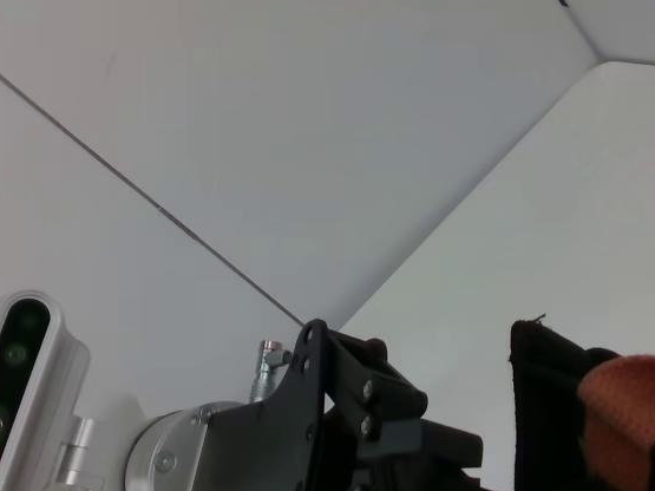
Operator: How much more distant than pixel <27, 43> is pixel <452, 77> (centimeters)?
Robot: 11.5
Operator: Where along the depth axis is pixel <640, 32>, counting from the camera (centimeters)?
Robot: 63.6
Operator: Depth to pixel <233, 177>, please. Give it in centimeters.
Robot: 66.5
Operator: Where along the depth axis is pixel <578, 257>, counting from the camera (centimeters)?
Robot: 54.1
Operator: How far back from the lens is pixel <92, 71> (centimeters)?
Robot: 60.2
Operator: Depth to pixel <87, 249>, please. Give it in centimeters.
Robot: 64.7
